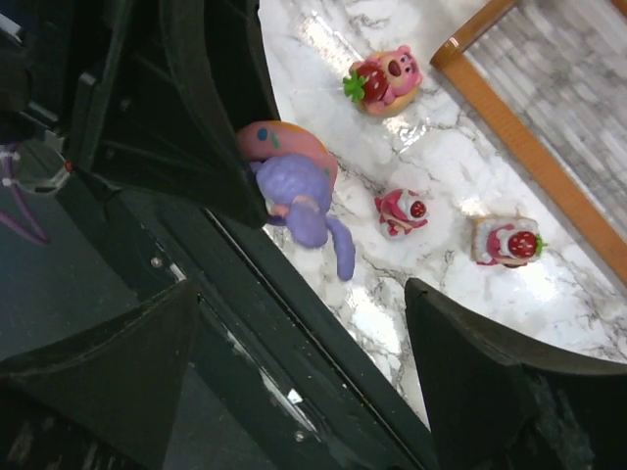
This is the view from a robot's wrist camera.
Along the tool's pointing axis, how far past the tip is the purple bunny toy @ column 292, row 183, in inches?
1.5 in

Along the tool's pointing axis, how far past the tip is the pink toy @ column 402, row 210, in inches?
5.2 in

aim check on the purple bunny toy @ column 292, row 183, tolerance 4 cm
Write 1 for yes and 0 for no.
1

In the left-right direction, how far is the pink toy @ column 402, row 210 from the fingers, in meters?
0.076 m to the right

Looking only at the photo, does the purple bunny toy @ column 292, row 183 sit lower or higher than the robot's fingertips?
higher

